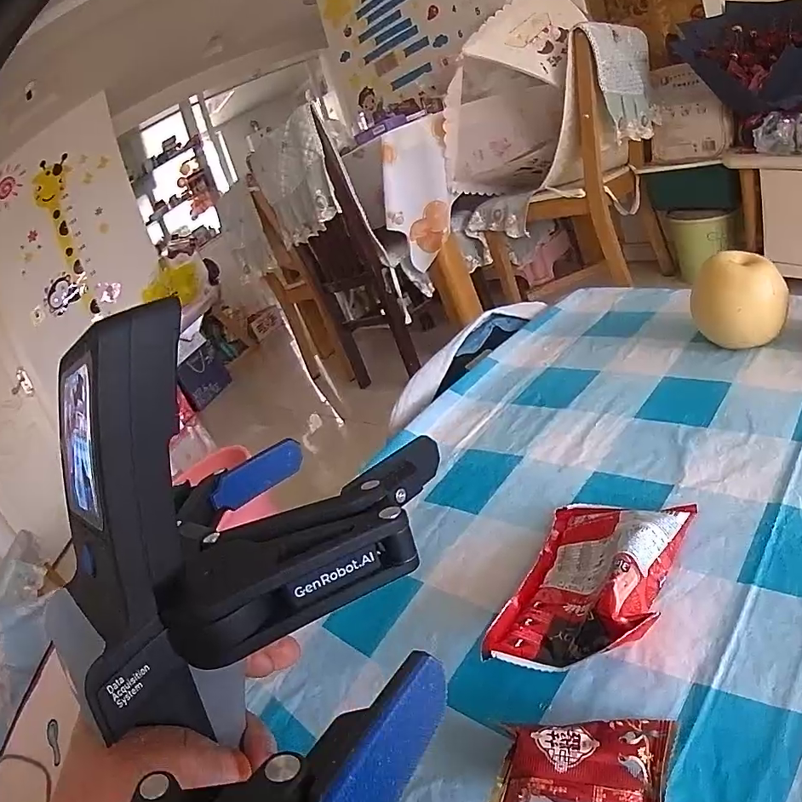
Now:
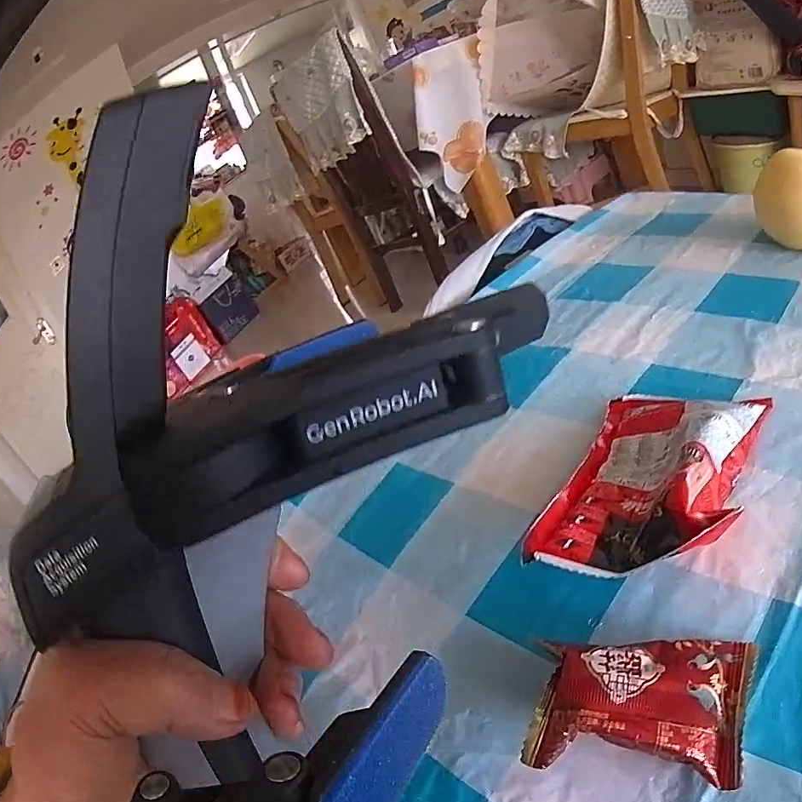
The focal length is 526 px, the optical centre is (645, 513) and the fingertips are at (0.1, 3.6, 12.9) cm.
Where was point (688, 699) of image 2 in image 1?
[618, 768]
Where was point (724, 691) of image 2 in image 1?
[650, 761]
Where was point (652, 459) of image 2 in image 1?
[590, 565]
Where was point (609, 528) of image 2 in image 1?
[552, 629]
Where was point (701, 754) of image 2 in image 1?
out of view
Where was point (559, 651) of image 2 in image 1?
[514, 731]
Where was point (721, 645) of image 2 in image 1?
[648, 723]
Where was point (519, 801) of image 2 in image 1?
out of view
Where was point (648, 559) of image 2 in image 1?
[585, 655]
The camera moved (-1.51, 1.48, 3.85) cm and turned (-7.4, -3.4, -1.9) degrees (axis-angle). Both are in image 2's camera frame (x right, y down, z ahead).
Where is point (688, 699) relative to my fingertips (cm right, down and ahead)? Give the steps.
In image 1: (618, 768)
Lens distortion: too large to triangulate
Estimated depth ≈ 15.3 cm
Right of the camera ≈ 1.3 cm
Down from the camera ≈ 5.7 cm
From the fingertips = (right, down, depth) − fingertips = (1.3, 5.7, 15.3) − (0.1, 3.6, 12.9) = (1.2, 2.1, 2.4) cm
Between the fingers? no
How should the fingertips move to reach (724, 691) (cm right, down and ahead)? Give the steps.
In image 1: (650, 761)
Lens distortion: too large to triangulate
Estimated depth ≈ 16.0 cm
Right of the camera ≈ 2.5 cm
Down from the camera ≈ 5.7 cm
From the fingertips = (right, down, depth) − fingertips = (2.5, 5.7, 16.0) − (0.1, 3.6, 12.9) = (2.4, 2.1, 3.1) cm
Between the fingers? no
